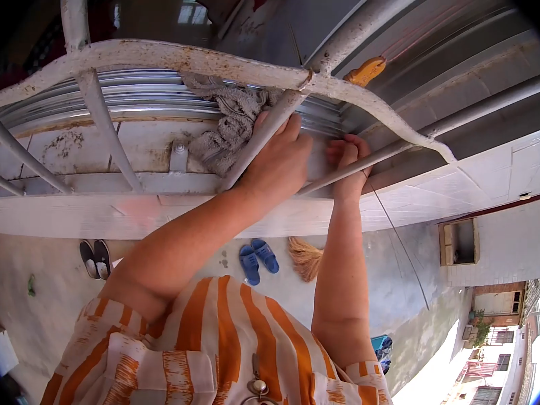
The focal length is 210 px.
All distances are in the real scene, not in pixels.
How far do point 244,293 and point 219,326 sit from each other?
19.3 centimetres

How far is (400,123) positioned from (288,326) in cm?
27.9

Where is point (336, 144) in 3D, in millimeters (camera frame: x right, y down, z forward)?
(121, -107, 356)

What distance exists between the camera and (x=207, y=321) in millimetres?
181

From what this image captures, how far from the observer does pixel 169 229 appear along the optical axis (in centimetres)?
22.9

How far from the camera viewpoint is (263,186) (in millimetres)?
253

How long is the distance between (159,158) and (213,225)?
0.125m

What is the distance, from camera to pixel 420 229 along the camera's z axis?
88.30 inches

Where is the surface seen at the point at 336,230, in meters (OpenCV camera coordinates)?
(0.104, 0.043, 0.308)

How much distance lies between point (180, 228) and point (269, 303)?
0.702 feet

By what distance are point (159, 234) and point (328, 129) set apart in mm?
335

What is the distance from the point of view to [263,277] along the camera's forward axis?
1.335 m

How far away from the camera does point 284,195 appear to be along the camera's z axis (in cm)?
26.2

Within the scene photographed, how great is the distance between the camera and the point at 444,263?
2.492m

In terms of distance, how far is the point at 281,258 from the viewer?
54.91 inches

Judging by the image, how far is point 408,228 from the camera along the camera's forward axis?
205.6 cm

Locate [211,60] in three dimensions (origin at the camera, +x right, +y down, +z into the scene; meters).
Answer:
(-0.088, -0.211, 0.245)

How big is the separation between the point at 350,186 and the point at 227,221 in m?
0.191
